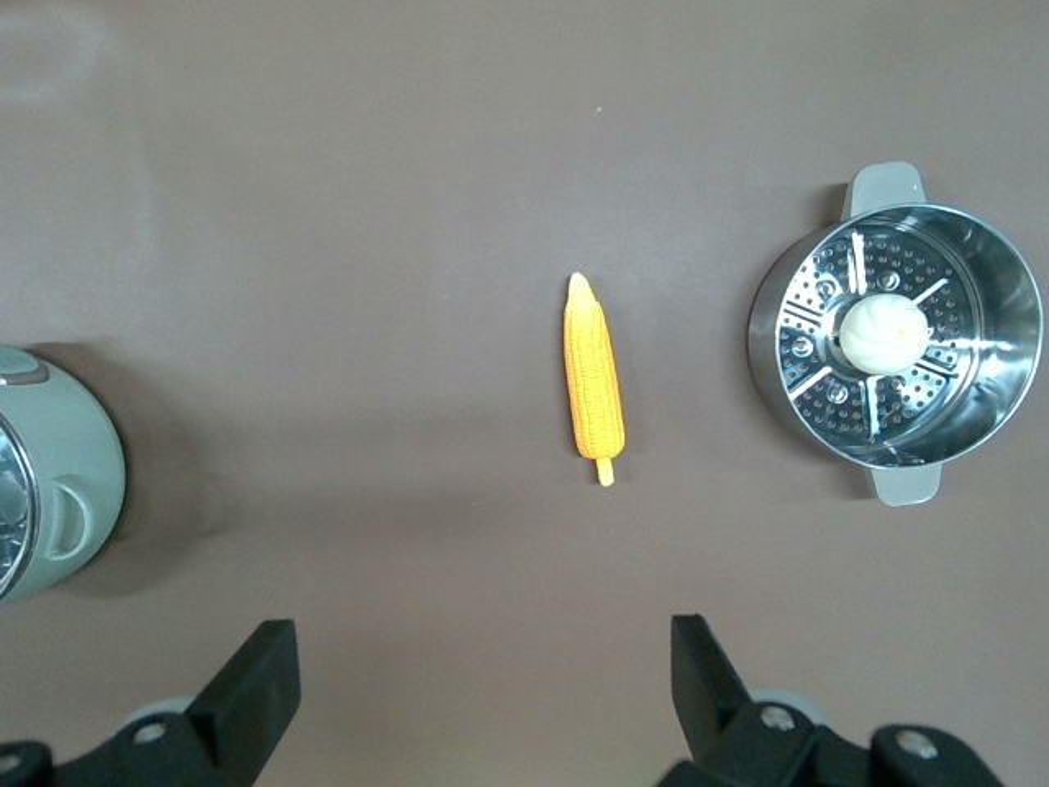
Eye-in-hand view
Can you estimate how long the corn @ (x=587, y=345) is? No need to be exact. ~21 centimetres
